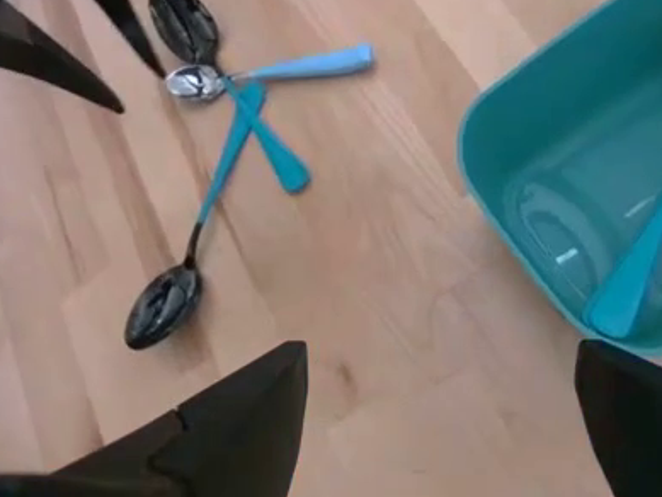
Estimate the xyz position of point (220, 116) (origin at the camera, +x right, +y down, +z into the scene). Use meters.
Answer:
(-0.079, -0.096, 0.415)

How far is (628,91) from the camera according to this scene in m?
0.30

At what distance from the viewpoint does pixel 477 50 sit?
1.183 ft

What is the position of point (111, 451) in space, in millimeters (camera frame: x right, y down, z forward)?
(-25, 23, 65)

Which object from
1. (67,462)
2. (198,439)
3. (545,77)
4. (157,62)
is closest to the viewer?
(198,439)

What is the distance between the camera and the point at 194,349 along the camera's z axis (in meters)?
0.37

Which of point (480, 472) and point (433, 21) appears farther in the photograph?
point (433, 21)

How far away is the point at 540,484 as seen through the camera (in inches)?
10.86

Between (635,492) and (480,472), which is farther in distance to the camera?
(480,472)

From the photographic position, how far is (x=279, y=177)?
0.38 m

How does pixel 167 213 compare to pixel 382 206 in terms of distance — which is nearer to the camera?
pixel 382 206

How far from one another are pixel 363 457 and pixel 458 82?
242 mm

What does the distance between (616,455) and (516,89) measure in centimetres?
21.9

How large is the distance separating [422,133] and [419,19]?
0.09 m

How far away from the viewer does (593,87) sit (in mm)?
293

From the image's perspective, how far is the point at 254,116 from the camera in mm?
402

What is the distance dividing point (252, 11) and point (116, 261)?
0.21m

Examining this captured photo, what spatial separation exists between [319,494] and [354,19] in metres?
0.32

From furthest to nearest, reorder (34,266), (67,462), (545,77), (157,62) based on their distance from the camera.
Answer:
(34,266) → (67,462) → (157,62) → (545,77)

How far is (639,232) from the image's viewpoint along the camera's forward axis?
0.29 metres

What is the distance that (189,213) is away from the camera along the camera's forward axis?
0.40m

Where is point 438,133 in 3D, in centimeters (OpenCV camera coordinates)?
(6.9, -7.4, 35.3)

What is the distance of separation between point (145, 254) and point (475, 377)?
24.3cm
